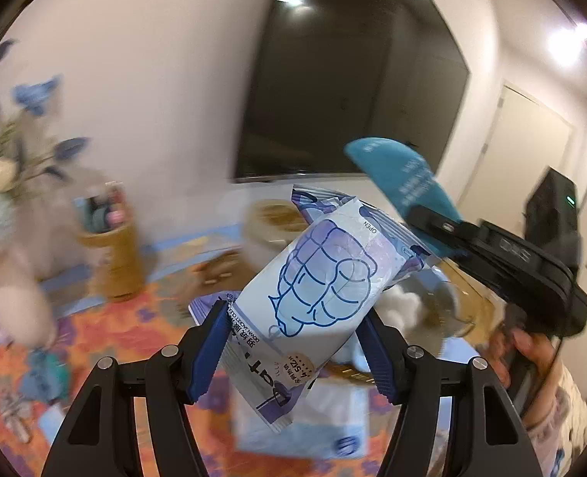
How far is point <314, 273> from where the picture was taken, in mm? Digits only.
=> 100
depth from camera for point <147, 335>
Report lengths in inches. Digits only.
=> 10.0
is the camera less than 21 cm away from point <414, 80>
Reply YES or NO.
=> NO
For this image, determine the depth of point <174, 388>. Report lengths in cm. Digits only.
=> 5.5
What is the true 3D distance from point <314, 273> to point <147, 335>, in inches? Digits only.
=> 11.1
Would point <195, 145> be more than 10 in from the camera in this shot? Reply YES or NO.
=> YES
